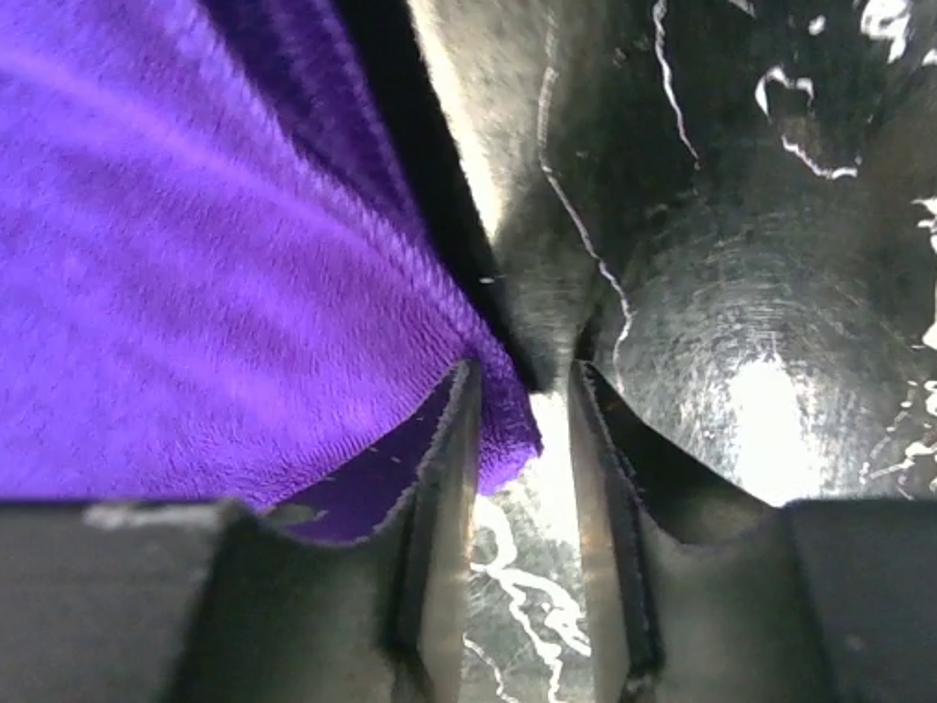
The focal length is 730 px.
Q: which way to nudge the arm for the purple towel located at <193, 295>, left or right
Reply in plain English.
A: For alignment with the purple towel located at <193, 295>, the direction of travel is left.
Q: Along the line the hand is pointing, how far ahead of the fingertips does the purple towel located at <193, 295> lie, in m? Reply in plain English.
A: Counting only the direction the gripper points, the purple towel located at <193, 295> is ahead of the jaw tips by 0.013m.
